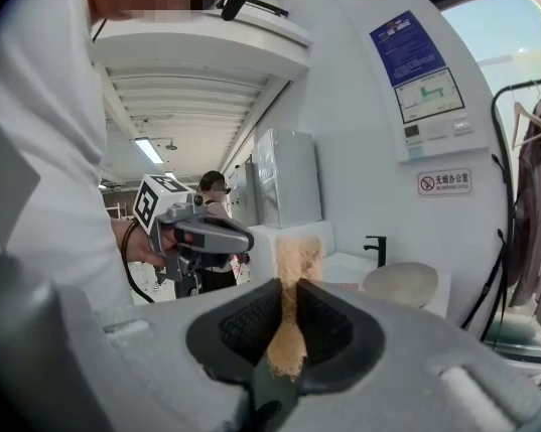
How far is the tan sponge located at (295, 252) from me, looking through this camera? Use a full sentence.
Answer: The distance from the camera to the tan sponge located at (295, 252) is 0.12 m.
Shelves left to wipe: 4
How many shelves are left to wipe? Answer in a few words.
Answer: 4 shelves
Estimate the distance between the camera and point (231, 103). Use a full sentence.
Answer: Relative to the camera, point (231, 103) sits at a depth of 1.89 m.
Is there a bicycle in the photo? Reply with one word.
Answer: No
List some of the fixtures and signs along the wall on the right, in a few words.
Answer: Basin, black faucet, no-smoking sign, blue-and-white poster
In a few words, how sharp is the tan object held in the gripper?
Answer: Somewhat soft and blurry
How far off is point (272, 110) from whoever took this picture? Use a full sentence.
Answer: The scene depth at point (272, 110) is 1.70 m.
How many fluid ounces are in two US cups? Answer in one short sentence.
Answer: Two US cups hold 16 US fluid ounces.
What's the z-distance of point (279, 91) from the camera? Use a full sentence.
Answer: In this image, the depth of point (279, 91) is roughly 1.44 m.
